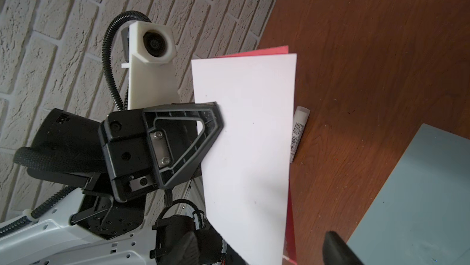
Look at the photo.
(1) In image pixel coordinates, with x growing rightward, does the letter at (248, 156) have a smaller x value than the envelope at (448, 217)?
A) yes
B) no
Solution: A)
(2) If someone pokes the right side of the letter at (248, 156) from the camera's perspective, does it slide closer or farther with respect to the envelope at (448, 217)?
A) farther
B) closer
Solution: A)
(3) Would the envelope at (448, 217) need a longer hook than the letter at (248, 156) to pull it in to the camera?
A) yes
B) no
Solution: A)
